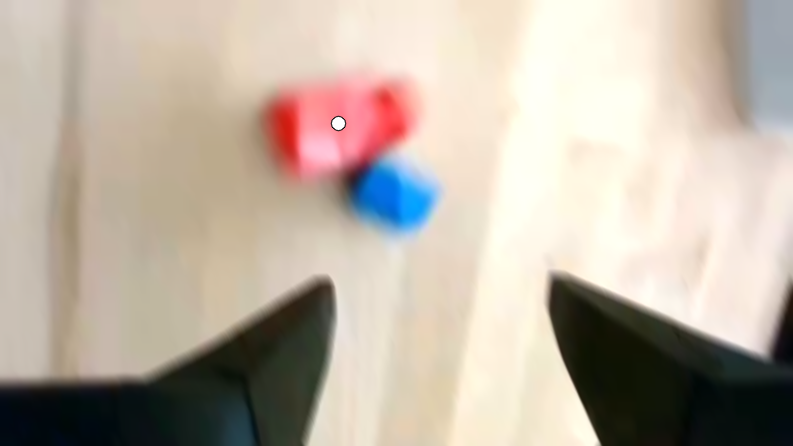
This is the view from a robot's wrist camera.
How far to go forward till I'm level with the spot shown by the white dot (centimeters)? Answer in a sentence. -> To be level with the spot shown by the white dot, the gripper must still advance 6.5 cm.
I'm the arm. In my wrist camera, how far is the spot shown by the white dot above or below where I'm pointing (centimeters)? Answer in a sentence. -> In the gripper's frame, the spot shown by the white dot sits relative to its pointing line, up or down, at 3.8 cm up.
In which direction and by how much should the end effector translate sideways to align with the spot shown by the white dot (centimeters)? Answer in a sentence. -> The arm's lateral step to align the jaws with the spot shown by the white dot is 3.4 cm to the left.
